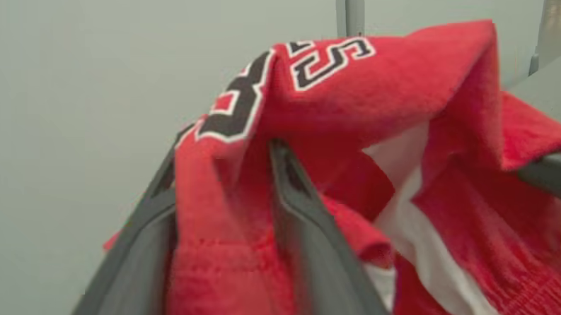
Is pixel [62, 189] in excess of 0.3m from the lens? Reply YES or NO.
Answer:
YES
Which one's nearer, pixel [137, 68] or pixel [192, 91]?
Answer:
pixel [137, 68]
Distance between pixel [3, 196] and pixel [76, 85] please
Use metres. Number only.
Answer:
0.189
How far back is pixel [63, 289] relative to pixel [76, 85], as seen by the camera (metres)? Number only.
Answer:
0.092
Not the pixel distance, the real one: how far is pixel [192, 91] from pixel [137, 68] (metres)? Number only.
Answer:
0.102
